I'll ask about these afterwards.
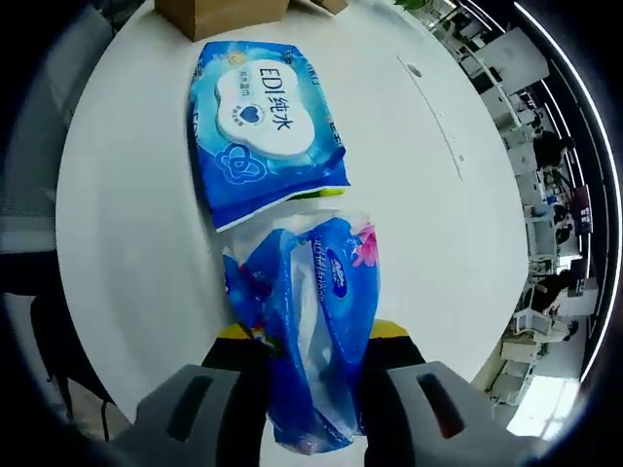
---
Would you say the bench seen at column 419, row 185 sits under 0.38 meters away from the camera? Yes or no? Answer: Yes
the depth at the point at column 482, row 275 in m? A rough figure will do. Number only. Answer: 0.28
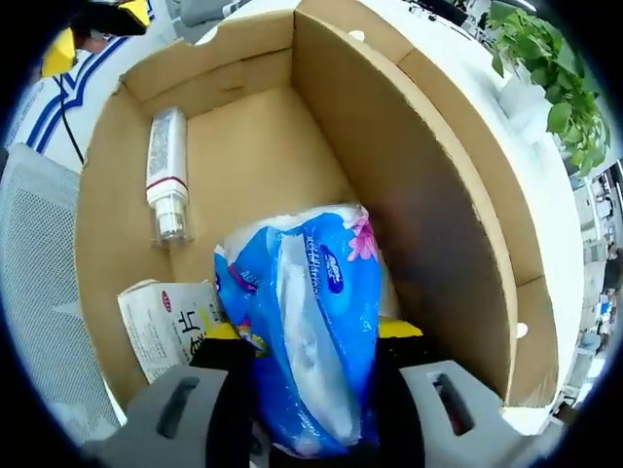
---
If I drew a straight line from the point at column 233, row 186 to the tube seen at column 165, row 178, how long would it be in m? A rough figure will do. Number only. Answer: 0.05
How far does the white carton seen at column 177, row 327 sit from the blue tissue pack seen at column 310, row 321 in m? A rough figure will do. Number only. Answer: 0.06
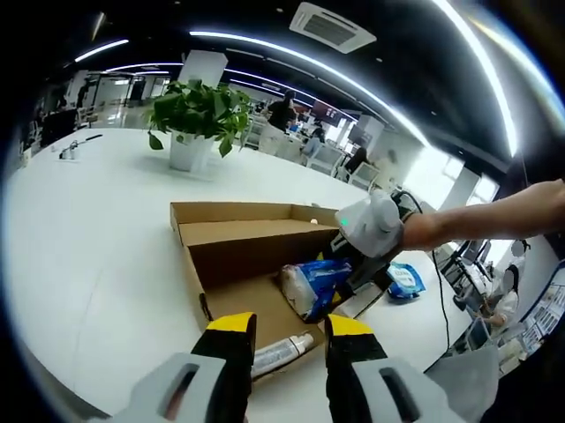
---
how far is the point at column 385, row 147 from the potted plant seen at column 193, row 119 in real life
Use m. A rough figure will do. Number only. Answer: 6.00
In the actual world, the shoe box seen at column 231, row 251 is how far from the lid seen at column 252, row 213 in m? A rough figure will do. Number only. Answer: 0.18
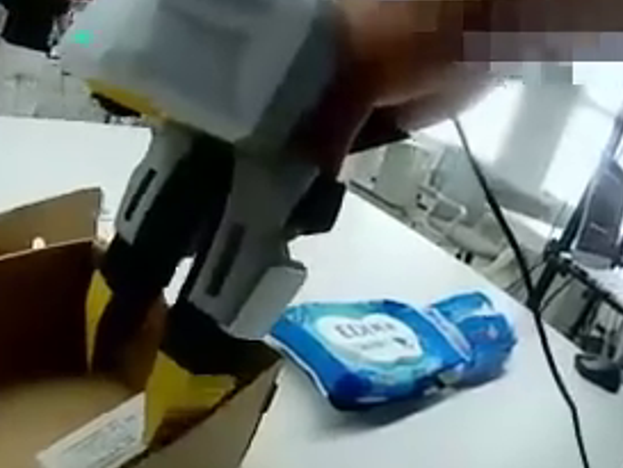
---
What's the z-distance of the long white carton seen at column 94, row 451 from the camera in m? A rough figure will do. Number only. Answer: 0.17
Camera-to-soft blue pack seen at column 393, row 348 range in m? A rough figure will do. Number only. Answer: 0.41
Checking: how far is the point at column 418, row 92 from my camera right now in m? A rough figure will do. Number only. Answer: 0.17
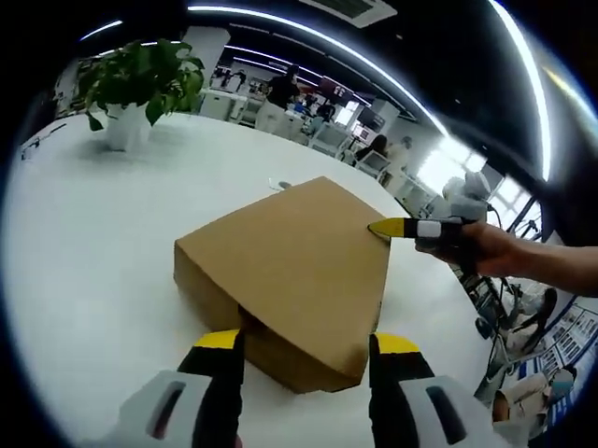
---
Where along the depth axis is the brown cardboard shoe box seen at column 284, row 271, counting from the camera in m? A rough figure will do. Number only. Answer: 0.13
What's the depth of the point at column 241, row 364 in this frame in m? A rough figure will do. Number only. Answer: 0.08
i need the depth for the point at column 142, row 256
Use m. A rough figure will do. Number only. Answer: 0.17
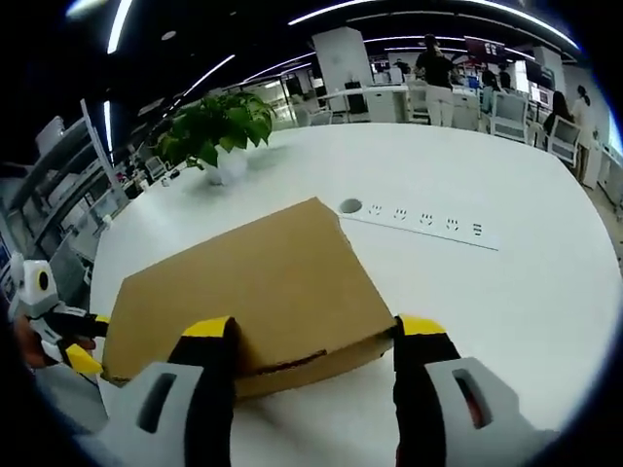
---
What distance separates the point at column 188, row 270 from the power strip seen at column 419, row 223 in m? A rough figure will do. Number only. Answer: 0.30
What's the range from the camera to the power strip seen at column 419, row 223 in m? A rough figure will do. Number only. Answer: 0.28
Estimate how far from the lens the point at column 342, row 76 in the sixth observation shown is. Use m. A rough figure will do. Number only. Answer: 4.09
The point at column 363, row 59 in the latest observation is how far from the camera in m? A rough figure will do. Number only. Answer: 3.64
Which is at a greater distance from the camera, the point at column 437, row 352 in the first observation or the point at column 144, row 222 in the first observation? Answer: point at column 437, row 352 in the first observation
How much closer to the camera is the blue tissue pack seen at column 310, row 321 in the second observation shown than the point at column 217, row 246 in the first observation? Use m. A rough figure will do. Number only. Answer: 0.08
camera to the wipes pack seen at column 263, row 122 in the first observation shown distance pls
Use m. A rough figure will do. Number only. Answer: 0.13
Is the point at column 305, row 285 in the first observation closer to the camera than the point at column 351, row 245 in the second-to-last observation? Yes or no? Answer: Yes
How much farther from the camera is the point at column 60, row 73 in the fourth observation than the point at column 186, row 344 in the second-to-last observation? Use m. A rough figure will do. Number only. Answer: 2.36
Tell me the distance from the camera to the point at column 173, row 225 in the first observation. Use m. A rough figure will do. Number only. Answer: 0.14
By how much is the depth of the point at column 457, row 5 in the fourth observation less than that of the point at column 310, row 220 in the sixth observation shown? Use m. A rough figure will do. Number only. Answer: 0.04
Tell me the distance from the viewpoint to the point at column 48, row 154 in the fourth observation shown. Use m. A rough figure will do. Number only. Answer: 0.72
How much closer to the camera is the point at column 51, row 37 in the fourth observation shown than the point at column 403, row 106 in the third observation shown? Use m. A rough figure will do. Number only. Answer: 0.80
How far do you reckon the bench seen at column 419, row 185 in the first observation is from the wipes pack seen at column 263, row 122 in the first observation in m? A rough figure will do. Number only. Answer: 0.20
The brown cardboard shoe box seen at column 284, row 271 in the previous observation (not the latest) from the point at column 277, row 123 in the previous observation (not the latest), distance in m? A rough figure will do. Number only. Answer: 2.75
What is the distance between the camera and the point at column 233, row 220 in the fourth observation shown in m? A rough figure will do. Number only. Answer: 0.17
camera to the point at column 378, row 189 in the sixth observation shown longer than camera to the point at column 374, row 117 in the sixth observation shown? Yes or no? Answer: No
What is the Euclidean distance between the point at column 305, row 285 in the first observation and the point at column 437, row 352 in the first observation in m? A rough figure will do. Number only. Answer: 0.28
